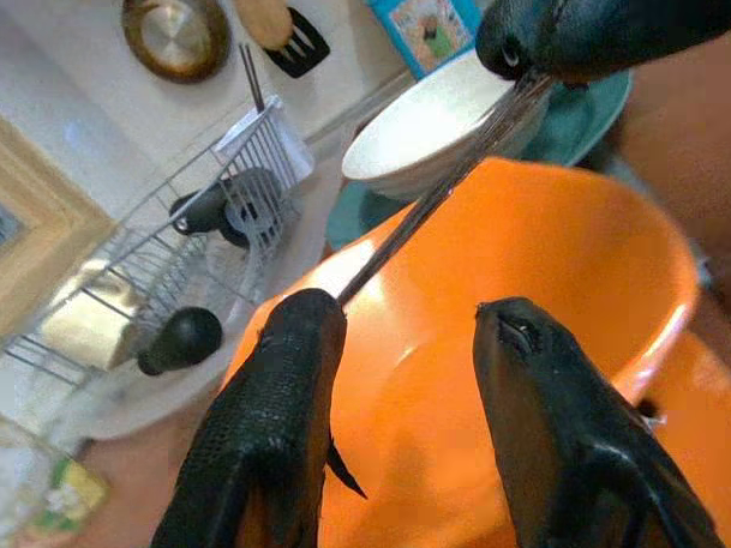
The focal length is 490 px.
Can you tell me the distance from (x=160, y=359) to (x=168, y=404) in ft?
0.121

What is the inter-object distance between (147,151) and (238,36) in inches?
9.66

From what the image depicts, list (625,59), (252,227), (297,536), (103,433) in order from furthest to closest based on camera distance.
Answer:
1. (252,227)
2. (103,433)
3. (625,59)
4. (297,536)

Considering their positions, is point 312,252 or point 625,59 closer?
point 625,59

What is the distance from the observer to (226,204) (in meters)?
0.482

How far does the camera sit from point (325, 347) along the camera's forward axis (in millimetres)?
81

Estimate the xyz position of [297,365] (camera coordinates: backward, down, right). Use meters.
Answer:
(-0.071, 0.013, -0.010)

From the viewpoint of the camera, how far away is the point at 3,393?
0.462m

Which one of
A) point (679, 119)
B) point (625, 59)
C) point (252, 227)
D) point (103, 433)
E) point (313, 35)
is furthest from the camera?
point (313, 35)

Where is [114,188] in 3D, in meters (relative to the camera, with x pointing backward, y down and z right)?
(-0.707, -0.124, -0.365)

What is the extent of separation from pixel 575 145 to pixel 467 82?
121mm

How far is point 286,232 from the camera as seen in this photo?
51.4cm

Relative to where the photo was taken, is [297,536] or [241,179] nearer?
[297,536]

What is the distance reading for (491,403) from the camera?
0.090 meters

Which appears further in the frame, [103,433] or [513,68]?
[103,433]

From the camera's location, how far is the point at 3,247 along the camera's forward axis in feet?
1.961

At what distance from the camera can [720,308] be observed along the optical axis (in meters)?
0.188

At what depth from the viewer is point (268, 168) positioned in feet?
1.864

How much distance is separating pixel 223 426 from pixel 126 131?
826 mm

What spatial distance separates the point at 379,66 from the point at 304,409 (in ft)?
2.287

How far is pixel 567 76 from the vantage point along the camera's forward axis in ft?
0.296

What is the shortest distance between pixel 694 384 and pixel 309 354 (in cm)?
13.4

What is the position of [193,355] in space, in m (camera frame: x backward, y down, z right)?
(-0.368, 0.062, -0.130)
